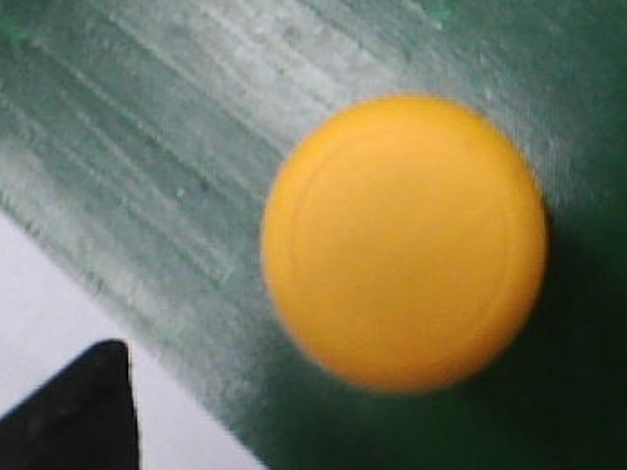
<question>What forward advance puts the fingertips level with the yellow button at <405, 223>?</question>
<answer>0.4 in.</answer>
